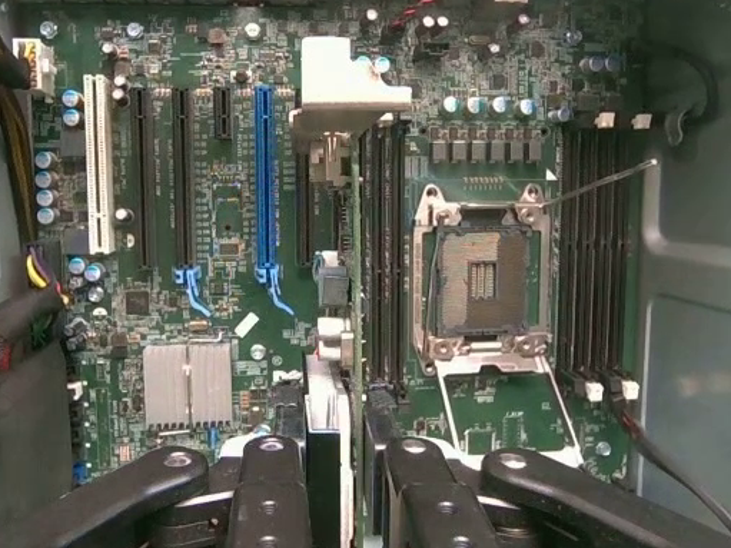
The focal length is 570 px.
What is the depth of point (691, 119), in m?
0.278
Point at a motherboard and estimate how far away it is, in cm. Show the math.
Location: (200, 231)
Edges: (41, 226), (636, 224)
Apparent size = √((636 - 41)² + (226 - 224)²) = 595 px
Physical size ≈ 31.7 cm
Distance = focal length · physical size / apparent size = 570 · 31.7 / 595 = 30.4 cm
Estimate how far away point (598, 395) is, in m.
0.296
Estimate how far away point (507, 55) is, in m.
0.296
